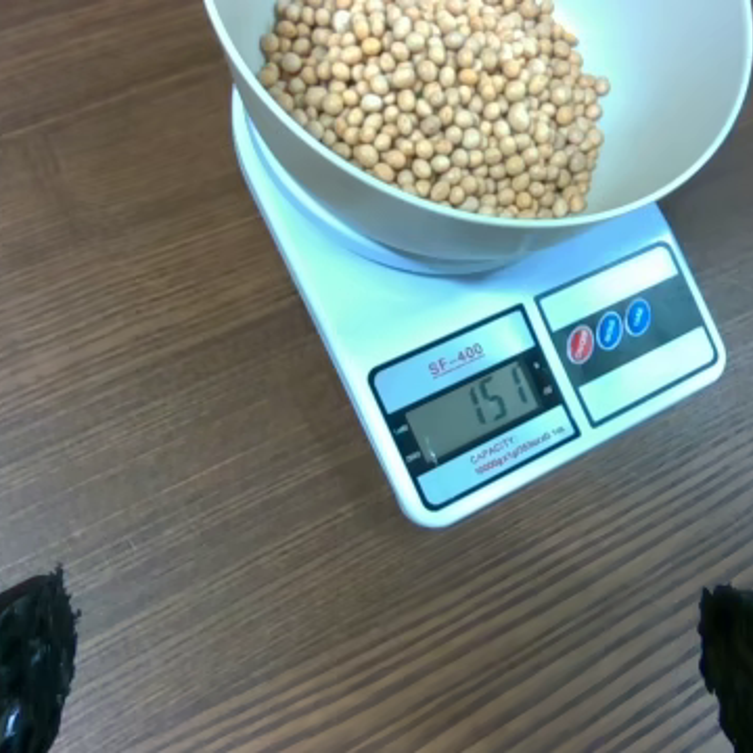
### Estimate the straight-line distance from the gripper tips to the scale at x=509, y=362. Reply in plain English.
That's about 16.9 cm.

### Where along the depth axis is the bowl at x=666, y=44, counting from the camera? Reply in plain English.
That's 23.6 cm.

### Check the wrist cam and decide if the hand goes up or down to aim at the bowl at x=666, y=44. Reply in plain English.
It has to go up to point at the bowl at x=666, y=44.

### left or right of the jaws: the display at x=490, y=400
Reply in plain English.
The answer is right.

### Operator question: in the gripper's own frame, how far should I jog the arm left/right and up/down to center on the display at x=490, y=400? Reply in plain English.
The sideways and vertical offset from the gripper's axis to the display at x=490, y=400 is 3.2 cm right and 4.6 cm down.

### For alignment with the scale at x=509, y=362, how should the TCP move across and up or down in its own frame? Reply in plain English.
To line the gripper up with the scale at x=509, y=362 in its own frame, it should move 4.0 cm right and 3.5 cm down.

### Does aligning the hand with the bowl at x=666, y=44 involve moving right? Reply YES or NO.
YES

